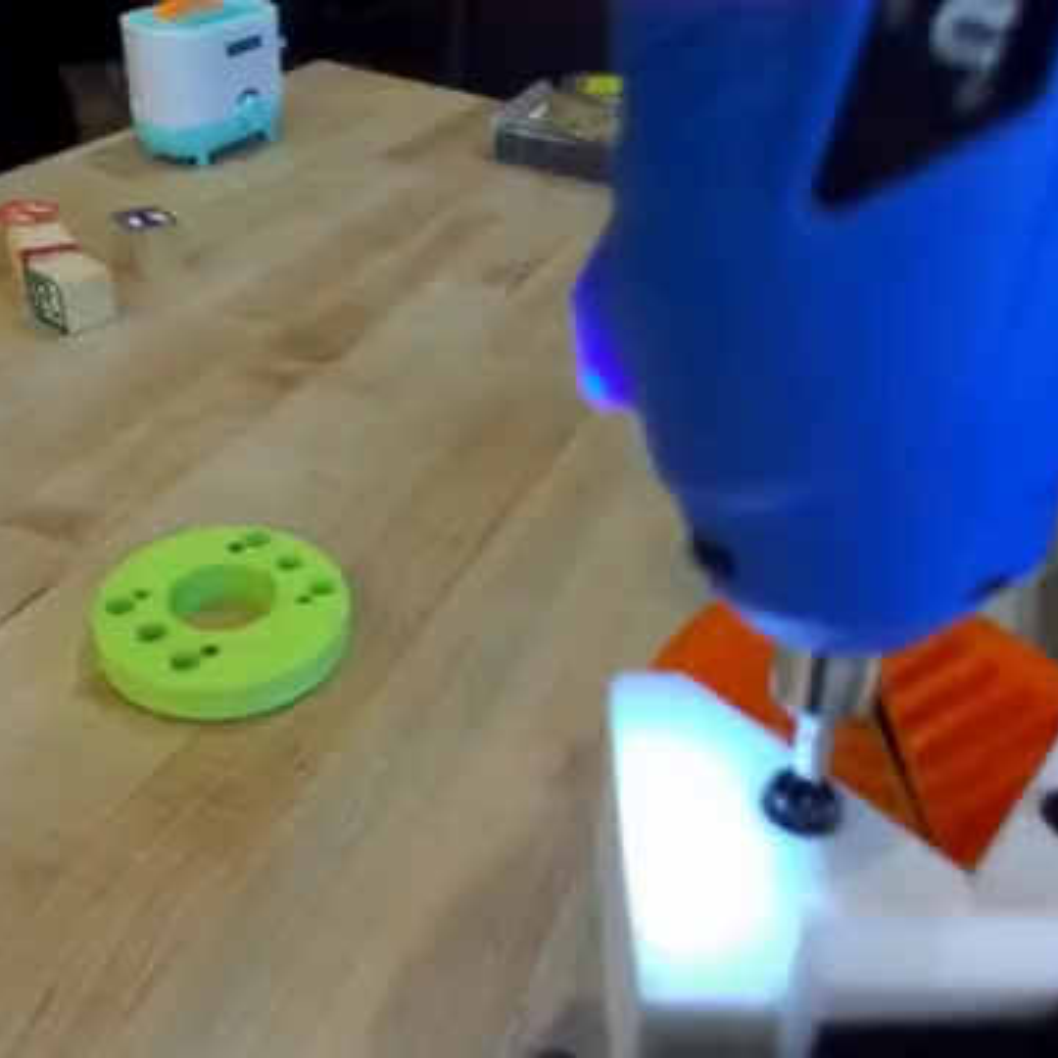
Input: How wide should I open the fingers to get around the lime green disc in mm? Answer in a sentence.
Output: It's about 86 mm across.
